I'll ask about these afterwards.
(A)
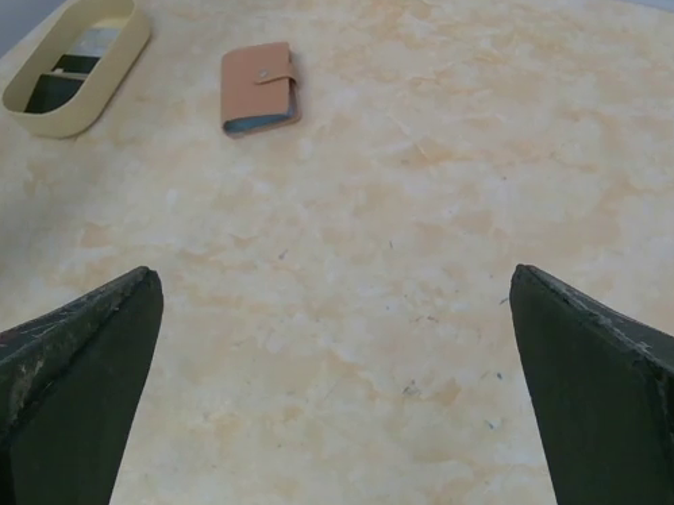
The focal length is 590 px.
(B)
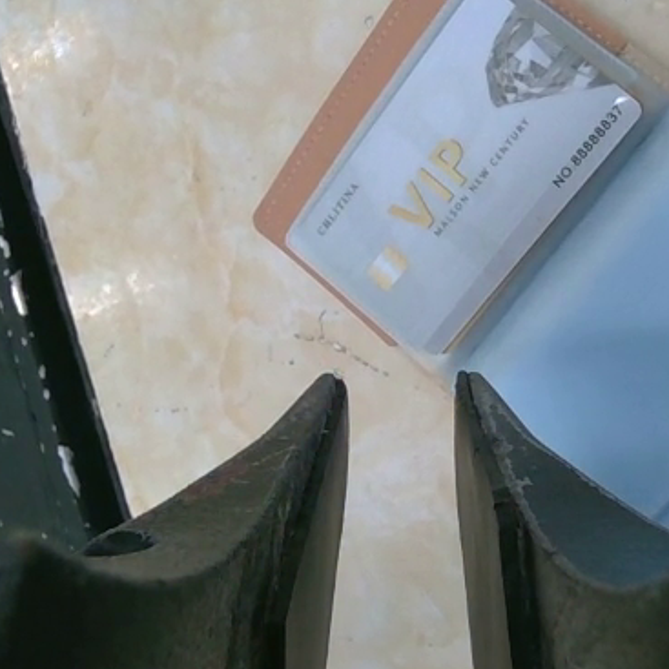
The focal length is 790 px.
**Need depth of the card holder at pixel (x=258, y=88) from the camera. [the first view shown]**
0.569 m

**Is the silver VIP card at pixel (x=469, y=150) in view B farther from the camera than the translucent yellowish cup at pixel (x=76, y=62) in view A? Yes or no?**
No

